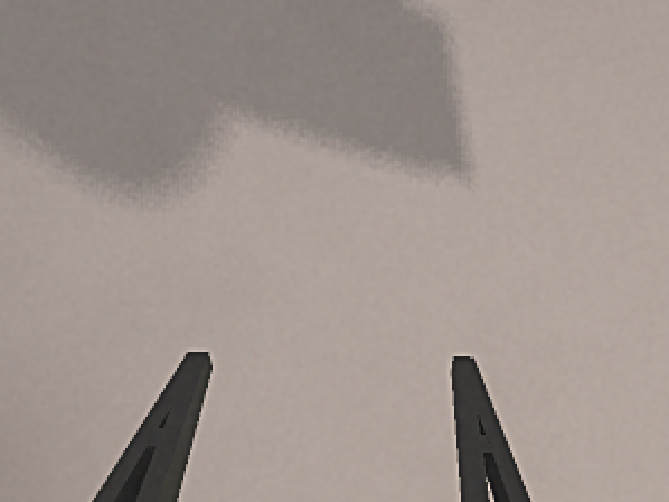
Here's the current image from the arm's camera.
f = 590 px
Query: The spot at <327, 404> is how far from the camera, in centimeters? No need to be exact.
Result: Approximately 16 cm.
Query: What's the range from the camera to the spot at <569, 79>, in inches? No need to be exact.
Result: Approximately 6 in.
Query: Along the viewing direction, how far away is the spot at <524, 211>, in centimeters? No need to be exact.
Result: Approximately 14 cm.
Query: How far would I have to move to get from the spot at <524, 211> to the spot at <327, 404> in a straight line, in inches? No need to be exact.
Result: Approximately 3 in.
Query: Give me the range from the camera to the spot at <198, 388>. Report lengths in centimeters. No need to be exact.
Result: Approximately 11 cm.
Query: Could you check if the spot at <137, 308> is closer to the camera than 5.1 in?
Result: No.
